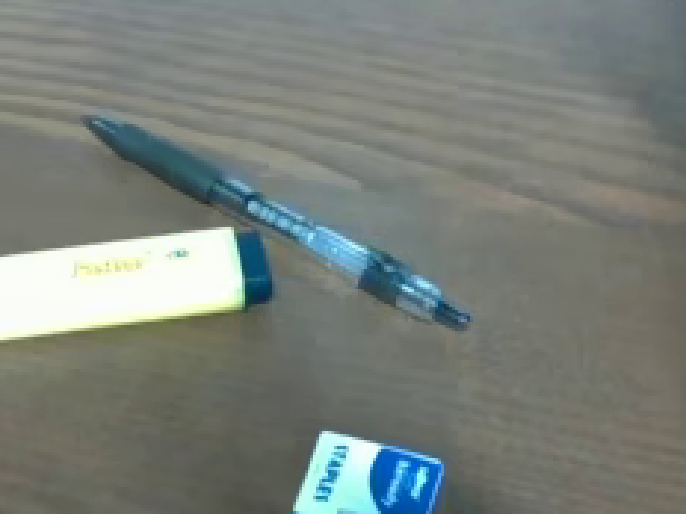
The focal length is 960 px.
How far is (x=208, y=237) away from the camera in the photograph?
273 mm

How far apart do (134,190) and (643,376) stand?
16.3 centimetres

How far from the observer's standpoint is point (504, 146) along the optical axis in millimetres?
334

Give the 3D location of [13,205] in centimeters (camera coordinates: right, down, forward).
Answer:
(-10.4, -1.6, 29.7)

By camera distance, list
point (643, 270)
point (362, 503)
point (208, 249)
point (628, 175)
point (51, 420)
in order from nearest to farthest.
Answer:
point (362, 503) < point (51, 420) < point (208, 249) < point (643, 270) < point (628, 175)

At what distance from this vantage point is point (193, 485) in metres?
0.235

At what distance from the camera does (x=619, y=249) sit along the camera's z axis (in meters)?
0.304

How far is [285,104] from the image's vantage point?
341 mm

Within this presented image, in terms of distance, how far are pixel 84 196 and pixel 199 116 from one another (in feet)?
0.174

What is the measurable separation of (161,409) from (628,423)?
125 millimetres

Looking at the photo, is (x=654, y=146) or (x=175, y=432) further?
(x=654, y=146)

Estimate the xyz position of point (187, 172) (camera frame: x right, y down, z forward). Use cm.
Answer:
(-5.0, -2.6, 30.5)

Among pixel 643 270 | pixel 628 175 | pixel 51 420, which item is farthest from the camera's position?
pixel 628 175

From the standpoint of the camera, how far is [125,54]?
0.354m

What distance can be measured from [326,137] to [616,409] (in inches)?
5.22

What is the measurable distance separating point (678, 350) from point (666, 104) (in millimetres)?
114

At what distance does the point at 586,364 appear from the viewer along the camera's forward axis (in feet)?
0.892

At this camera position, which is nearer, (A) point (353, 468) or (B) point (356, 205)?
(A) point (353, 468)

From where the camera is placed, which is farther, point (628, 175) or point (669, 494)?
point (628, 175)

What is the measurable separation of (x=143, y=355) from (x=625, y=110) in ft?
0.642

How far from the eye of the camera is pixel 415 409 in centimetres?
25.7

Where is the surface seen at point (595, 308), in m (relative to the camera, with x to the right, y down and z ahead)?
(0.073, 0.016, 0.286)

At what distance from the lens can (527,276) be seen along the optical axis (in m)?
0.294
